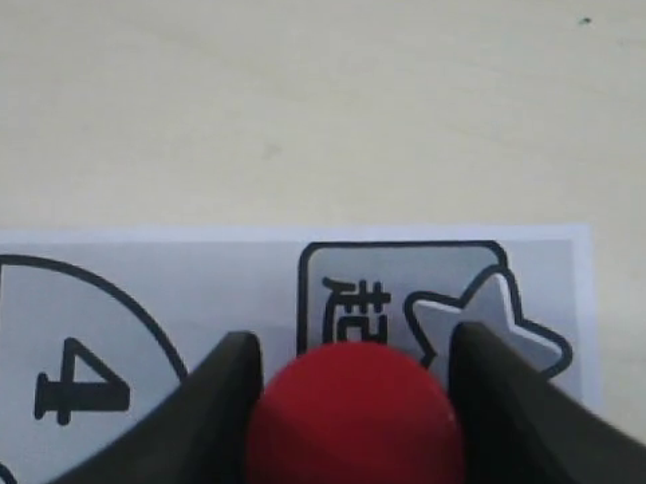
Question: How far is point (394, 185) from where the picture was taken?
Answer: about 162 mm

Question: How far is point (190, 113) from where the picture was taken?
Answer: about 170 mm

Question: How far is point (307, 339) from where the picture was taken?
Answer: about 158 mm

